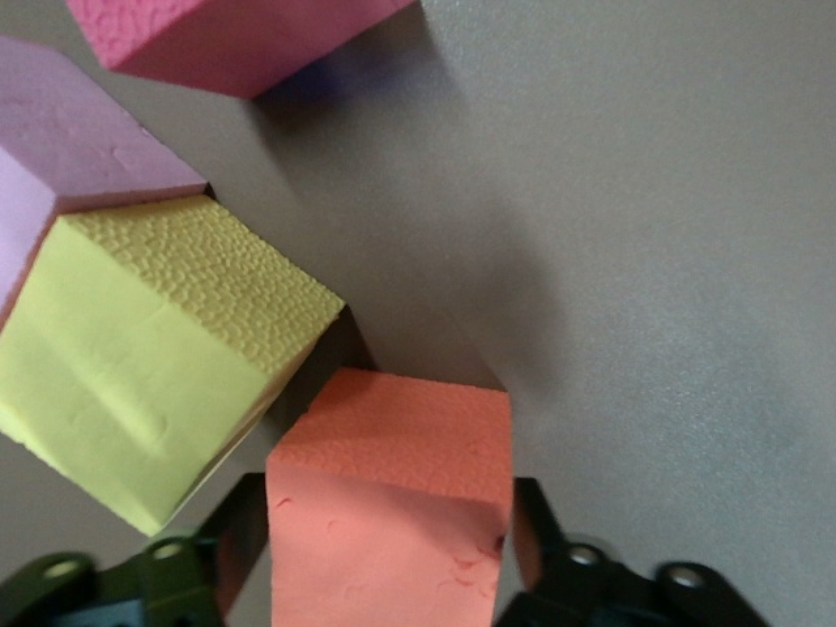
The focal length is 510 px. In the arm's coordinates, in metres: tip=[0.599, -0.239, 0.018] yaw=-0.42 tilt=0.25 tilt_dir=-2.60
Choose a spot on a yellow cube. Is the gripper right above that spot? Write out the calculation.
Yellow cube: at (144, 354)
Where the gripper would land: (390, 510)
Offset right in the picture ≈ -0.048 m
Offset up in the picture ≈ 0.066 m
Picture right, in the arm's axes = (cos(yaw), sin(yaw)) = (cos(-0.42), sin(-0.42)) = (0.913, -0.408)
Picture up, in the arm's axes = (-sin(yaw), cos(yaw)) = (0.408, 0.913)
Move = offset right * picture right + offset up * picture up = -0.048 * (0.913, -0.408) + 0.066 * (0.408, 0.913) = (-0.017, 0.080) m
New position = tip + move = (0.599, -0.239) + (-0.017, 0.080) = (0.582, -0.159) m
Distance to move = sqrt((-0.017)^2 + 0.080^2) = 0.082 m
Lined up (within 0.02 m)? 0.082 >= 0.02, so no
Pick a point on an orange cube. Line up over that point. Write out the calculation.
Orange cube: at (392, 511)
Where the gripper would land: (390, 510)
Offset right in the picture ≈ 0.009 m
Offset up in the picture ≈ 0.027 m
Picture right, in the arm's axes = (cos(yaw), sin(yaw)) = (cos(-0.42), sin(-0.42)) = (0.913, -0.408)
Picture up, in the arm's axes = (-sin(yaw), cos(yaw)) = (0.408, 0.913)
Move = offset right * picture right + offset up * picture up = 0.009 * (0.913, -0.408) + 0.027 * (0.408, 0.913) = (0.019, 0.021) m
New position = tip + move = (0.599, -0.239) + (0.019, 0.021) = (0.618, -0.218) m
Distance to move = sqrt(0.019^2 + 0.021^2) = 0.028 m
Lined up before the move (within 0.02 m)? 0.028 >= 0.02, so no
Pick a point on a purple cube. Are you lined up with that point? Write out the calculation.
Purple cube: at (65, 158)
Where the gripper would land: (390, 510)
Offset right in the picture ≈ -0.070 m
Offset up in the picture ≈ 0.110 m
Picture right, in the arm's axes = (cos(yaw), sin(yaw)) = (cos(-0.42), sin(-0.42)) = (0.913, -0.408)
Picture up, in the arm's axes = (-sin(yaw), cos(yaw)) = (0.408, 0.913)
Move = offset right * picture right + offset up * picture up = -0.070 * (0.913, -0.408) + 0.110 * (0.408, 0.913) = (-0.019, 0.129) m
New position = tip + move = (0.599, -0.239) + (-0.019, 0.129) = (0.580, -0.110) m
Distance to move = sqrt((-0.019)^2 + 0.129^2) = 0.130 m
Lined up (within 0.02 m)? 0.130 >= 0.02, so no
